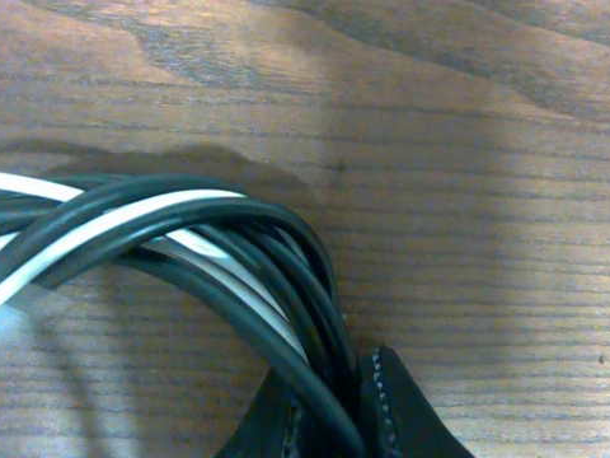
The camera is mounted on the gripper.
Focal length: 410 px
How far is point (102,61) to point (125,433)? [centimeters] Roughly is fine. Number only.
9
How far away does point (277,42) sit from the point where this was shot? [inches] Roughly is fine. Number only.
4
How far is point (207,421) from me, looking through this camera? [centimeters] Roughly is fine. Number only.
10
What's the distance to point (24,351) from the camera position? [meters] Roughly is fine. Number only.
0.10
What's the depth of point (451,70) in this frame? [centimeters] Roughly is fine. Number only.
10
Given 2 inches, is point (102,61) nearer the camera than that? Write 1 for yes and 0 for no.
0
